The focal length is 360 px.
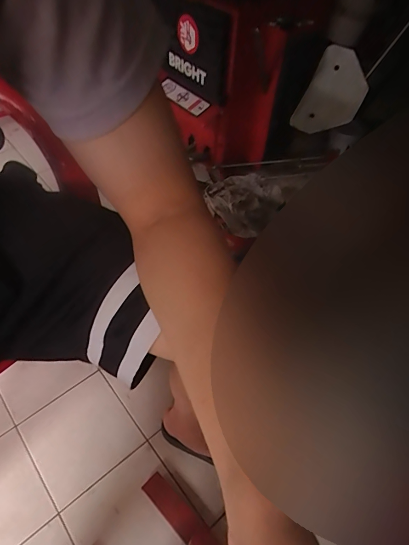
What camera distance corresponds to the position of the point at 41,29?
0.614 ft

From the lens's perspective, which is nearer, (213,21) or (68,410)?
(68,410)

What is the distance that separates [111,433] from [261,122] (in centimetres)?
95.7

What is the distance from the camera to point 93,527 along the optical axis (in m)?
0.645

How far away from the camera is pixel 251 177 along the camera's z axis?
1.140 meters

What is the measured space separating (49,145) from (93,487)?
624 mm

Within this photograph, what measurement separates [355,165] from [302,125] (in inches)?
7.46

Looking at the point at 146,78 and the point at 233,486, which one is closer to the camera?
the point at 233,486

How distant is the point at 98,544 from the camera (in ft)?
2.066

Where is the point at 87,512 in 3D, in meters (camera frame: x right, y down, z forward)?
(-0.217, 0.446, 0.662)

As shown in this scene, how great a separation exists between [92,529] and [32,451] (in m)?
0.194

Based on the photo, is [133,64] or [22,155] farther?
[22,155]

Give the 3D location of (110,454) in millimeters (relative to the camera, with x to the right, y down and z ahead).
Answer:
(-193, 374, 731)

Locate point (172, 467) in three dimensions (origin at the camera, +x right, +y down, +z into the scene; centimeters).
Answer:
(-6.5, 39.0, 71.3)

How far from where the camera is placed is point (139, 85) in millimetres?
235

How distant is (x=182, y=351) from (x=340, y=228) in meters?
1.042

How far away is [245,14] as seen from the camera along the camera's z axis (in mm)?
857

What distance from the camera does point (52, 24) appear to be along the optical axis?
0.186 m

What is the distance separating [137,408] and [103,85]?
2.307 ft

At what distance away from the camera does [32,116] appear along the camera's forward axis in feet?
1.527

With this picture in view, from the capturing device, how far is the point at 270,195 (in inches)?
42.31

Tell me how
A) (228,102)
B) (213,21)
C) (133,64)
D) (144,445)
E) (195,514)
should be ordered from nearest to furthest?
(133,64) < (195,514) < (144,445) < (213,21) < (228,102)

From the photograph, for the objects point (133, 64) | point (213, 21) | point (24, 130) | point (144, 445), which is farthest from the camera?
point (213, 21)
